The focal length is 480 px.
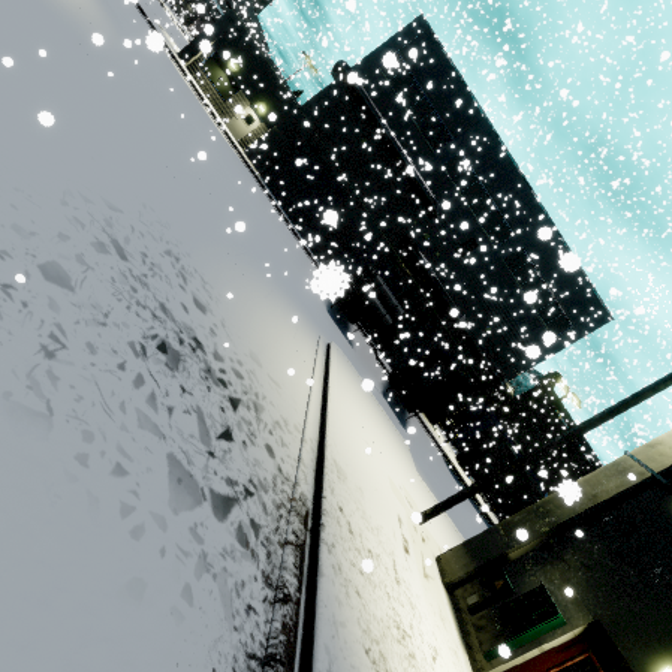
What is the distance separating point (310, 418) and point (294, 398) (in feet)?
1.71

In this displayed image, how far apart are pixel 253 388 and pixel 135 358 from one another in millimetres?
3114

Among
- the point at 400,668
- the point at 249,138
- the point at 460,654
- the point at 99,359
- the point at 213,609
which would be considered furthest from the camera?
the point at 249,138

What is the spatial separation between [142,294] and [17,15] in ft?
21.7

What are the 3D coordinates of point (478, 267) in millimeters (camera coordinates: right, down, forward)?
(10012, -5062, 35139)

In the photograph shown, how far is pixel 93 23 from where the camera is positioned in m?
14.0

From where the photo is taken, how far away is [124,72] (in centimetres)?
1392

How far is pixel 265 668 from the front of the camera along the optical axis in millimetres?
4298

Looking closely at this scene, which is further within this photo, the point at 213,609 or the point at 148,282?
the point at 148,282

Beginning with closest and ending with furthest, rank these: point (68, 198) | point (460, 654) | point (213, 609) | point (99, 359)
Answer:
point (213, 609) < point (99, 359) < point (68, 198) < point (460, 654)

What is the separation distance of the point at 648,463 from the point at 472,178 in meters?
27.3

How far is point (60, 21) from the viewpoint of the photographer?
10667 millimetres

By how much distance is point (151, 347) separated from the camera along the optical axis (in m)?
5.73

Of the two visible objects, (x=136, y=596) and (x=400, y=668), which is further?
(x=400, y=668)

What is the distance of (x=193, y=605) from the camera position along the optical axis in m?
3.96

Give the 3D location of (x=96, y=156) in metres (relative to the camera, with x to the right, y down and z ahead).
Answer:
(-4.12, -3.09, 7.72)

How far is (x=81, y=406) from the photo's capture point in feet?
13.2

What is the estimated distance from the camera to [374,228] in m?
34.7

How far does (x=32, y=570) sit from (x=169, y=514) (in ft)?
5.02

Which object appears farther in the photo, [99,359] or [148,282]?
[148,282]

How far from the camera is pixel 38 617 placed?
2741mm

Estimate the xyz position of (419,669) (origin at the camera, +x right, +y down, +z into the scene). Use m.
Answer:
(1.10, 4.53, 6.92)

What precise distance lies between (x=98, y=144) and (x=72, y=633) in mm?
7922
